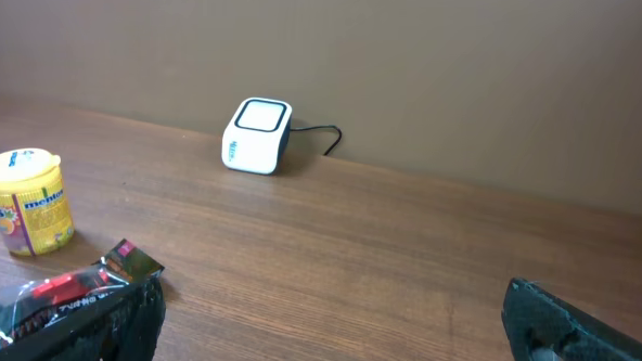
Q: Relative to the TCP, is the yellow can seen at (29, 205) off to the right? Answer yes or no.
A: no
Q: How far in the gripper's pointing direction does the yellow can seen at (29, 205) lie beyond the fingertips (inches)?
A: That'd be 7.9 inches.
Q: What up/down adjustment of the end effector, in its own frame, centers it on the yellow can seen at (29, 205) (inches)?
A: You'd move 3.8 inches down.
